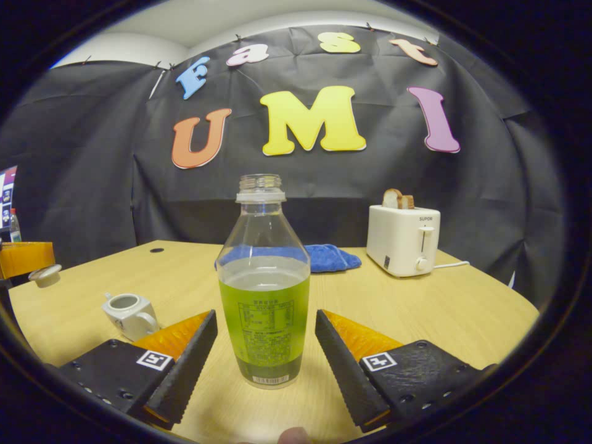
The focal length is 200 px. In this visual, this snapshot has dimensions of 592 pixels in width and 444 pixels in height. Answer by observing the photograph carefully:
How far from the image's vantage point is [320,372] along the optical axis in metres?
0.149

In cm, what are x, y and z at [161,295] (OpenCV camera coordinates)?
(-25.6, 16.3, 29.0)

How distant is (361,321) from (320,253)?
11.65 inches

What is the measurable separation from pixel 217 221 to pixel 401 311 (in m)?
0.675

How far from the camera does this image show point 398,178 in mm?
553

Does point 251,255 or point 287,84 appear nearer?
point 251,255

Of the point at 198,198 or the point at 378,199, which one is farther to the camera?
the point at 198,198

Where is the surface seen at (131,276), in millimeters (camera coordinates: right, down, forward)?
(-410, 157, 351)

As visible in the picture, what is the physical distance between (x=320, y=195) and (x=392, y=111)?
17.69 inches

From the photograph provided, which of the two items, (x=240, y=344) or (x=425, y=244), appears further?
(x=425, y=244)

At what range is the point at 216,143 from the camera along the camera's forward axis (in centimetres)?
69.0

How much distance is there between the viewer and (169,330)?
0.283 feet

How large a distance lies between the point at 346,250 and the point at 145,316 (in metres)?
0.581

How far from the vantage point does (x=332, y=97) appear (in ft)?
1.895

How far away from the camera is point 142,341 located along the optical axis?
6.4 cm

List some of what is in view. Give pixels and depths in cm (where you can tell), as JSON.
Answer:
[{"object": "white teapot", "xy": [129, 314], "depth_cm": 12.8}, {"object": "white toaster", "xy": [402, 239], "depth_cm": 37.1}, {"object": "white lid", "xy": [45, 274]}]

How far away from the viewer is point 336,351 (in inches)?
3.49

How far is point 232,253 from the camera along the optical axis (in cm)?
11.2
